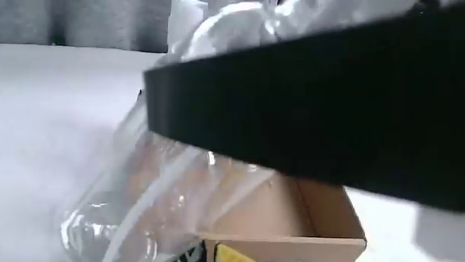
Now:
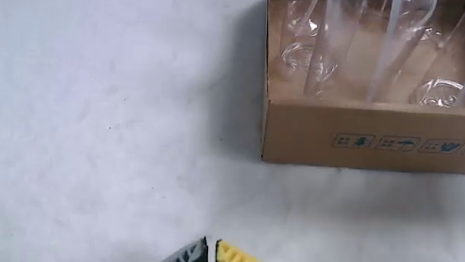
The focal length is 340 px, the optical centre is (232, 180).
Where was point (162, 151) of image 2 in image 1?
out of view
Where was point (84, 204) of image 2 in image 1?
out of view
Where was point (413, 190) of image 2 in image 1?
out of view
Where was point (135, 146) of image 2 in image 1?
out of view
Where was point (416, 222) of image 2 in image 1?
out of view
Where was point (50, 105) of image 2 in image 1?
out of view
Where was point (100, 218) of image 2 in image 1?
out of view
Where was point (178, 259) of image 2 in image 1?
on the gripper
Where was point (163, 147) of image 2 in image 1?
out of view
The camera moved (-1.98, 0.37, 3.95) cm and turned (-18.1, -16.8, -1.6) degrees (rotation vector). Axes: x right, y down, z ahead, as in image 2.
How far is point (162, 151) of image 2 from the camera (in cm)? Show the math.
Same point in image 1: out of view, so can't triangulate
Estimated depth ≈ 20.2 cm
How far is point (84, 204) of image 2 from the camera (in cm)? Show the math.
Same point in image 1: out of view, so can't triangulate
Estimated depth ≈ 18.6 cm
